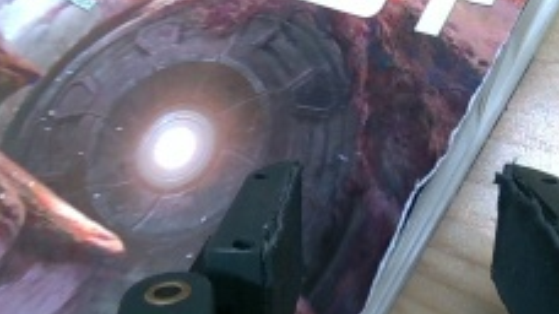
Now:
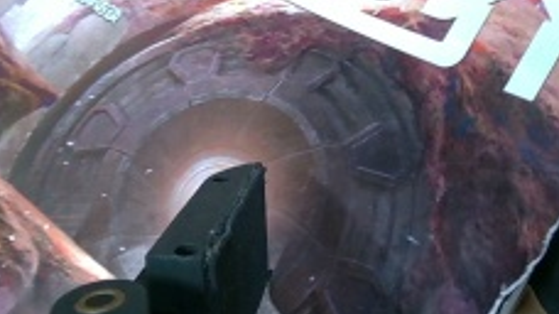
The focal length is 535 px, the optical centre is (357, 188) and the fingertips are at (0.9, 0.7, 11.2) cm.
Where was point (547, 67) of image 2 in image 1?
[448, 8]
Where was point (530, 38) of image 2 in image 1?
out of view
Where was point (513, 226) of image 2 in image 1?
[424, 135]
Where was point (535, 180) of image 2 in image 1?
[441, 96]
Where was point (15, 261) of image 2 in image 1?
[5, 215]
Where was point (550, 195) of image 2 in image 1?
[452, 106]
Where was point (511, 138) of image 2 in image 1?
[421, 66]
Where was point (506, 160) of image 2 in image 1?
[417, 84]
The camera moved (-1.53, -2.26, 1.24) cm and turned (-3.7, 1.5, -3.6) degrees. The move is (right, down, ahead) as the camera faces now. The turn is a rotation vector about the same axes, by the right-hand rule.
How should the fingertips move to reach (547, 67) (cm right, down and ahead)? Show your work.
In image 1: (448, 8)
Lens distortion: small
Corrected for the turn = (448, 8) rotated by (3.7, -1.5, 3.6) degrees = (448, -25)
Shift in x = 448 − 547 = -99 px
Pixels from centre = 448 − 357 = 91 px
Depth = (focal length × move right − pixels from centre × move ahead) / shift = (535 × (-1.53) − 91 × 1.24) / (-99) = (-818.55 − 112.84) / (-99) = -931.39 / (-99) = 9.4 cm
Right of the camera = (x − centre x) × depth / focal length = (547 − 357) × 9.4 / 535 = 3.3 cm
Down from the camera = (y − centre y) × depth / focal length = (67 − 188) × 9.4 / 535 = -2.1 cm
Offset = (right, down, depth) − fingertips = (3.3, -2.1, 9.4) − (0.9, 0.7, 11.2) = (2.4, -2.8, -1.8) cm
Between the fingers? no
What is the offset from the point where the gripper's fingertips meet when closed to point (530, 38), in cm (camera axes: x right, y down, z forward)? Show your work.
In image 1: out of view, so can't triangulate
Estimated depth ≈ 10.4 cm
Right of the camera = (x − centre x) × depth / focal length = (530 − 357) × 10.4 / 535 = 3.4 cm
Down from the camera = (y − centre y) × depth / focal length = (38 − 188) × 10.4 / 535 = -2.9 cm
Offset = (right, down, depth) − fingertips = (3.4, -2.9, 10.4) − (0.9, 0.7, 11.2) = (2.5, -3.6, -0.8) cm
Between the fingers? no
